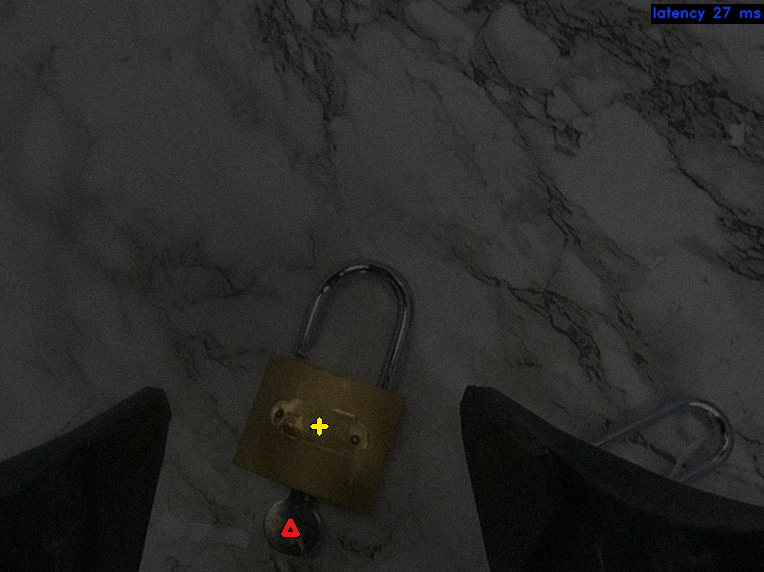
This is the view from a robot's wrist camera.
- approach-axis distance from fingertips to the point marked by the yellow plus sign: 11 mm
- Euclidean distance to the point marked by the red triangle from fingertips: 62 mm
